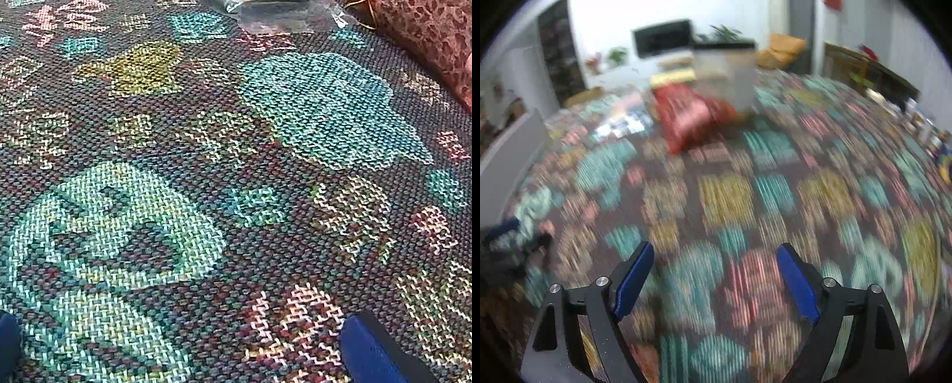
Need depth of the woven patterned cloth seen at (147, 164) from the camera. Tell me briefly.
From the lens, the woven patterned cloth seen at (147, 164) is about 14.3cm away.
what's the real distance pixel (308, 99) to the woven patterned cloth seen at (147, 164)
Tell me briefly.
The straight-line distance between pixel (308, 99) and the woven patterned cloth seen at (147, 164) is 8.7cm.
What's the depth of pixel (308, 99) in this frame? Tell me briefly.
In this image, the depth of pixel (308, 99) is roughly 18.1cm.
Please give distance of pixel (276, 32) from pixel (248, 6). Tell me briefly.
The real-world distance between pixel (276, 32) and pixel (248, 6) is approximately 2.9cm.
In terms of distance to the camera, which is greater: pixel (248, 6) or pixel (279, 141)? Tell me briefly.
Checking pixel (248, 6) against pixel (279, 141), the farther from the camera turns out to be pixel (248, 6).
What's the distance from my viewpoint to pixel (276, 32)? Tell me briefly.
Pixel (276, 32) has a depth from the camera of 22.0cm.
